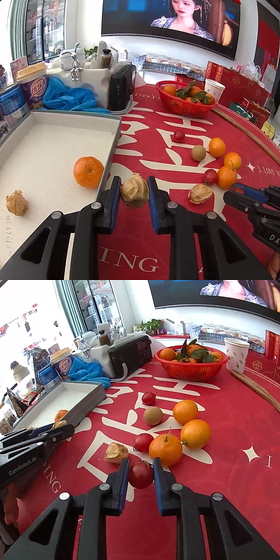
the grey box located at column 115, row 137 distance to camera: 177 mm
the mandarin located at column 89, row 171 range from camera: 131 mm
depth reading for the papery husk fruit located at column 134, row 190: 97 mm
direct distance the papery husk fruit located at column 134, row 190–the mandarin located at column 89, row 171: 61 mm
